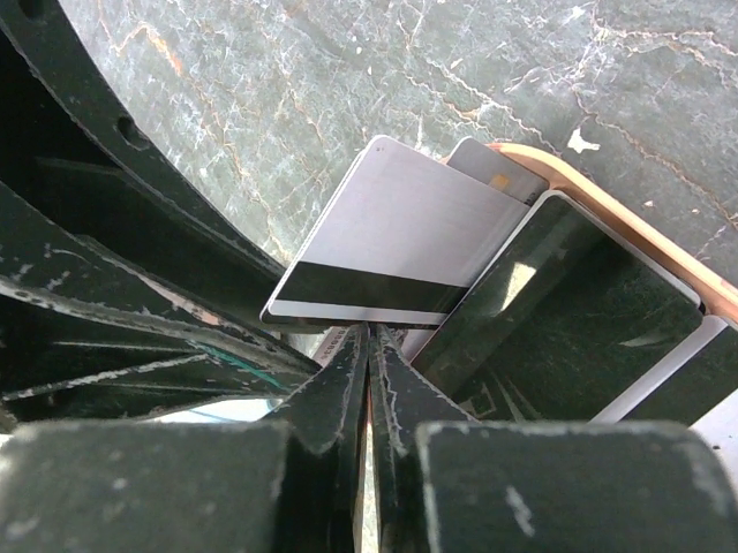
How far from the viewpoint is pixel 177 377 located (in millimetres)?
137

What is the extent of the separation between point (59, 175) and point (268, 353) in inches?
2.63

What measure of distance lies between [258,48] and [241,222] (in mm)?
100

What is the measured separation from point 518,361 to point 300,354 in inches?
2.95

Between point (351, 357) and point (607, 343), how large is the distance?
85mm

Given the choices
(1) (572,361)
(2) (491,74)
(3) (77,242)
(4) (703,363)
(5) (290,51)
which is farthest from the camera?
(5) (290,51)

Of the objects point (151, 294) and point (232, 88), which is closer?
point (151, 294)

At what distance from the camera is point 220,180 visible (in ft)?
0.981

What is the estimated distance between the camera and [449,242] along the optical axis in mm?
154

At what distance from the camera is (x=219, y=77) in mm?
306

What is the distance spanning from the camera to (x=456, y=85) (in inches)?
7.90

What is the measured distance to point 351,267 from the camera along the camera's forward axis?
138mm

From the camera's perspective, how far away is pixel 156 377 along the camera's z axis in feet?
0.450

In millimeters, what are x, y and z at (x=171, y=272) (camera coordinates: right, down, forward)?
(-56, -1, 142)

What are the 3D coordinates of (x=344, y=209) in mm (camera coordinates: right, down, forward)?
(-6, -17, 123)

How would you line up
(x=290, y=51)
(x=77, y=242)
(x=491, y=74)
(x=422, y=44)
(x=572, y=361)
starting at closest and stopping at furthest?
(x=77, y=242) → (x=572, y=361) → (x=491, y=74) → (x=422, y=44) → (x=290, y=51)

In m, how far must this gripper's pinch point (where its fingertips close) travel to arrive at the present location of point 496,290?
0.051

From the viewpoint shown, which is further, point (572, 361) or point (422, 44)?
point (422, 44)

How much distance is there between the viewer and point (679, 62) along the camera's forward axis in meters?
0.151

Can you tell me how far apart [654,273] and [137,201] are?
0.143m

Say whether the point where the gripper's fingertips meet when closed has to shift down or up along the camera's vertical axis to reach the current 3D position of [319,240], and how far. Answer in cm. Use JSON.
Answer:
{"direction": "up", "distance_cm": 2.6}

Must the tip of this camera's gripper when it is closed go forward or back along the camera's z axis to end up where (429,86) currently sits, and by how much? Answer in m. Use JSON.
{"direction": "forward", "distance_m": 0.059}

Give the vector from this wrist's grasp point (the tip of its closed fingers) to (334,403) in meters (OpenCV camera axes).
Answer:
(-0.006, 0.005, -0.064)

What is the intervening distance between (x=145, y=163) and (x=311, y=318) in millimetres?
59

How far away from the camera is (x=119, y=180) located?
0.122 metres

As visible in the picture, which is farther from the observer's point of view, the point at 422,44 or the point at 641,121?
the point at 422,44

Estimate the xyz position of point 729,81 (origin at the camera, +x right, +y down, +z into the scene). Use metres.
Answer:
(0.105, -0.057, 0.143)
